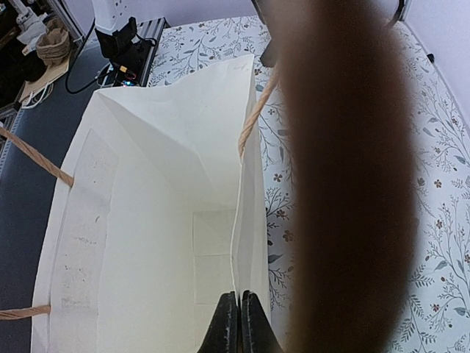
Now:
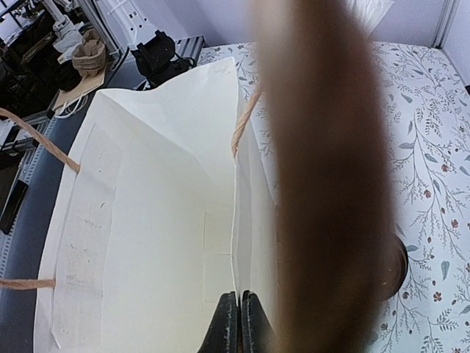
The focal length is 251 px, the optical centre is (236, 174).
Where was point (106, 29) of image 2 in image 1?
[69, 17]
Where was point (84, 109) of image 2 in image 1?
[52, 98]
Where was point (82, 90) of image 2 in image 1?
[48, 79]
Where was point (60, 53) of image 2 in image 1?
[24, 45]
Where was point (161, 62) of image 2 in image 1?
[124, 45]
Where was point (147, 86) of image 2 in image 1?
[111, 69]
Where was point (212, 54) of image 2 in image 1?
[173, 33]
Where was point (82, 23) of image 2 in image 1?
[45, 14]
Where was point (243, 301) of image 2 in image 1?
on the gripper
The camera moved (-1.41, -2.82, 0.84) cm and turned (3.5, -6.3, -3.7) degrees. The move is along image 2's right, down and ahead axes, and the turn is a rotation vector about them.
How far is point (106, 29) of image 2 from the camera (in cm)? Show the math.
Same point in image 1: (69, 17)
Lens distortion: too large to triangulate
Depth by eye: about 62.3 cm
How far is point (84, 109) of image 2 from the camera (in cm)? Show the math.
Same point in image 1: (52, 98)
Lens distortion: too large to triangulate
Depth by eye: about 62.7 cm
